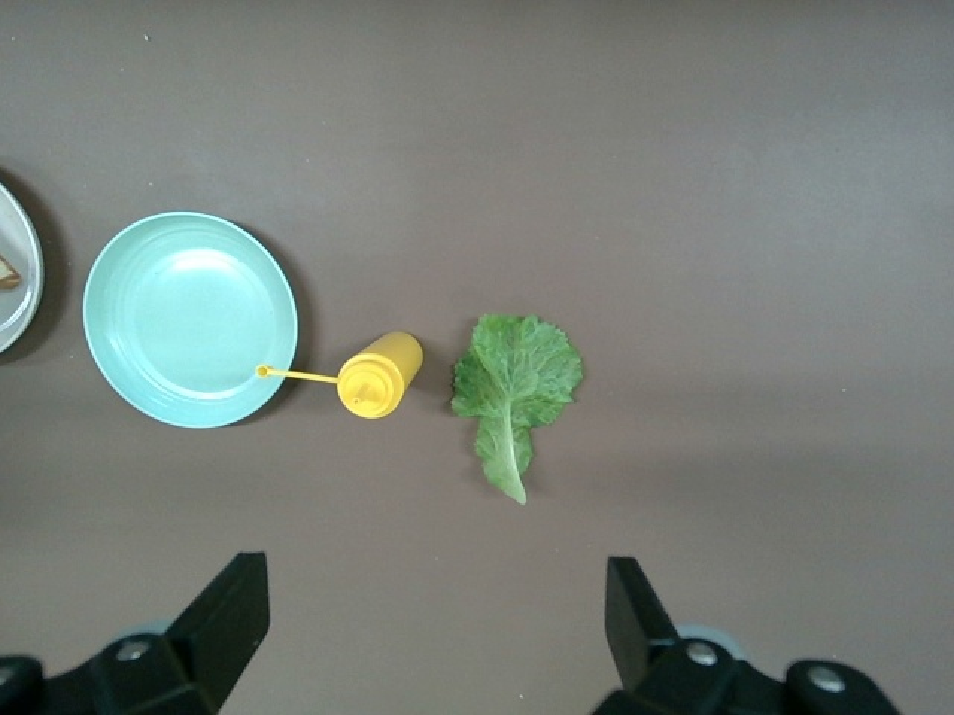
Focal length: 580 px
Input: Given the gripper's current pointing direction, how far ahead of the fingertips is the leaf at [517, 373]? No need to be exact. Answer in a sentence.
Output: For the fingertips to be even with the leaf at [517, 373], the arm must advance 37 cm.
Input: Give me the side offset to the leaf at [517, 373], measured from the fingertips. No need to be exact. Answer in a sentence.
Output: Measured left/right from the fingertips, the leaf at [517, 373] sits 5 cm right.
